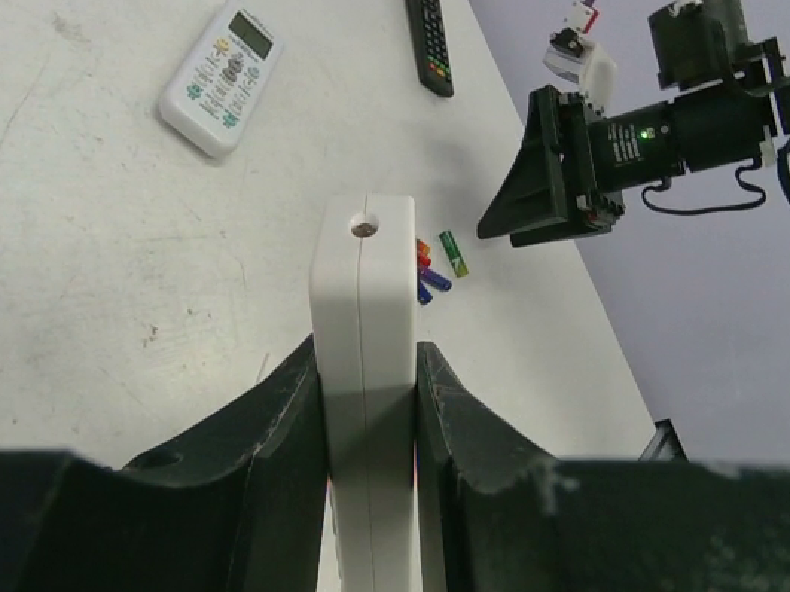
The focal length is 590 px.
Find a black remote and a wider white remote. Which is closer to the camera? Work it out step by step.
Black remote: at (427, 3), depth ~ 65.7 cm
Wider white remote: at (222, 76), depth ~ 35.8 cm
Depths: 35.8 < 65.7
Closer to the camera: wider white remote
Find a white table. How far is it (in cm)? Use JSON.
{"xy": [69, 262], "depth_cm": 26.7}
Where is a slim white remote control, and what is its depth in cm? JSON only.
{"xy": [366, 277], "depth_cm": 10.3}
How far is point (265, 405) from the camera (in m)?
0.097
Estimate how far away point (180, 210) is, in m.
0.325
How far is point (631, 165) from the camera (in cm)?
42.3
